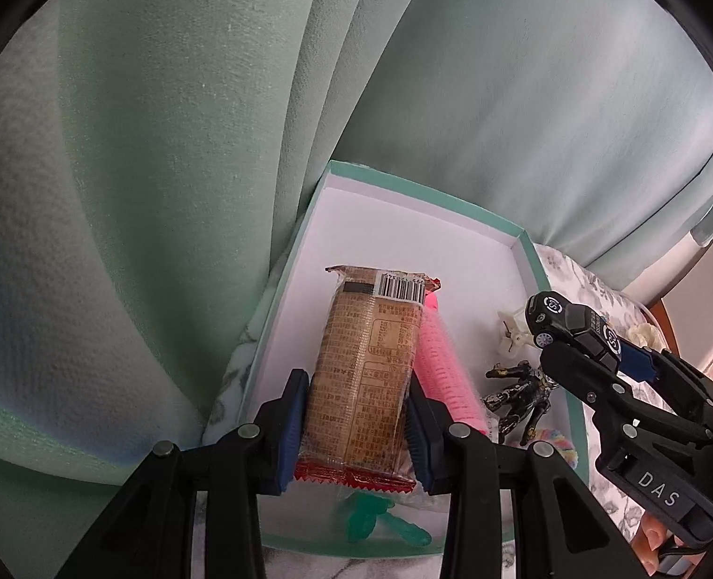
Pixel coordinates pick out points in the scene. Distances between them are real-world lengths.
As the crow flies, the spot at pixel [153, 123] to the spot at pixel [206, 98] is 0.019 m.
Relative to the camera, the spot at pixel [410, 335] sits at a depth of 0.108 m.
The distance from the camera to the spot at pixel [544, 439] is 0.146 m.
